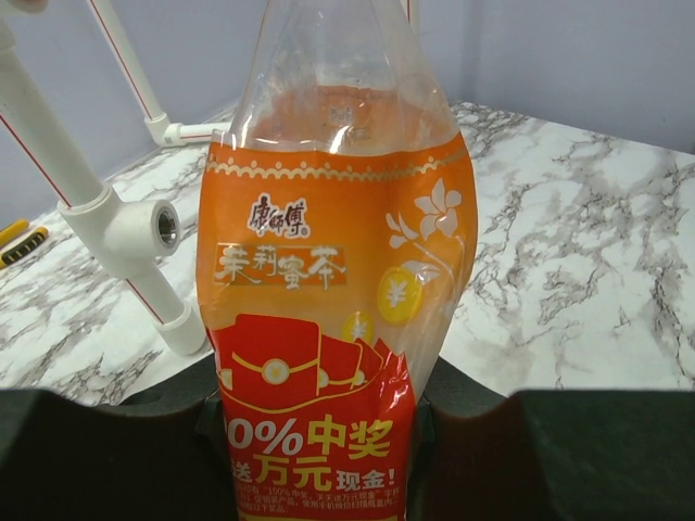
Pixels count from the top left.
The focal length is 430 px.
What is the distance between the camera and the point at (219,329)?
Somewhere near 0.072 m.
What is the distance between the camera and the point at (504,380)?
Somewhere near 0.336 m.
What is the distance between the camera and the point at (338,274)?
Somewhere near 0.070 m.
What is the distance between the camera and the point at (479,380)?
Somewhere near 0.339 m.
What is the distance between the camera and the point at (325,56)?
Somewhere near 0.085 m.
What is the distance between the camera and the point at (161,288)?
Somewhere near 0.323 m.
